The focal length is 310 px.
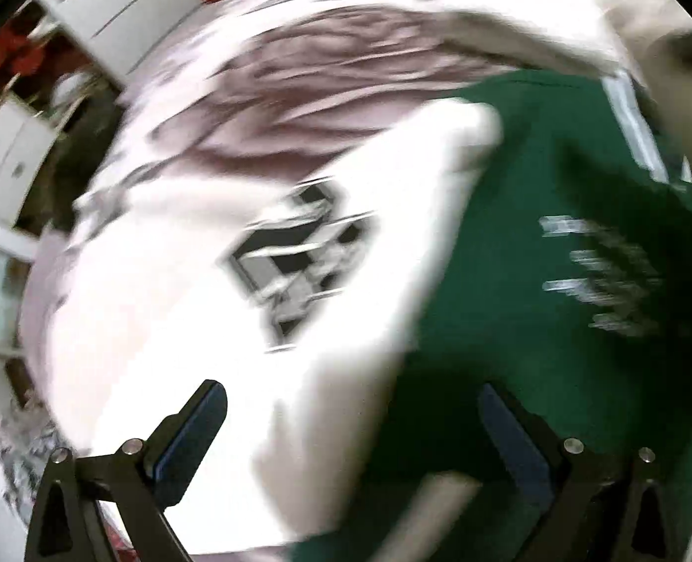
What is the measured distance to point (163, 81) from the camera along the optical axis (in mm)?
382

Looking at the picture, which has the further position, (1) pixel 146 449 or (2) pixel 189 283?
(2) pixel 189 283

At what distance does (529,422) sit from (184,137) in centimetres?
40.4

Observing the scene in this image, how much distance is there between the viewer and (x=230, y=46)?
1.149ft

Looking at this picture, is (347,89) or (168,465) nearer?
(168,465)

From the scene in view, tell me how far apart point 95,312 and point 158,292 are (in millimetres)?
122

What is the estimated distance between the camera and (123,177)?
0.317m

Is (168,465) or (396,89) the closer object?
(168,465)

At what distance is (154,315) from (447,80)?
0.370 metres

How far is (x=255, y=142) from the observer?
26.4 centimetres

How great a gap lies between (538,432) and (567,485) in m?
0.024

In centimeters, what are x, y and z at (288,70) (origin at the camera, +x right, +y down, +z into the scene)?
(-6.7, -24.7, 28.5)

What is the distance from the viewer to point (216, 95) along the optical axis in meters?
0.306

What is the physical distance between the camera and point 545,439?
0.207 feet

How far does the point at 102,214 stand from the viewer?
31.0cm

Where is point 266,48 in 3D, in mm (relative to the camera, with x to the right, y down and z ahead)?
(-109, -321, 313)

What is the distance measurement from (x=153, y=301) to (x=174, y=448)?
23.5 cm

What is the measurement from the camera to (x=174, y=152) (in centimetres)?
29.7

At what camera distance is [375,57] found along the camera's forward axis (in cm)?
26.6

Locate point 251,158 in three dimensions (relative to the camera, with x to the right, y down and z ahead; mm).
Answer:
(-89, -117, 260)

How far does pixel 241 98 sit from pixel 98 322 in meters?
0.309
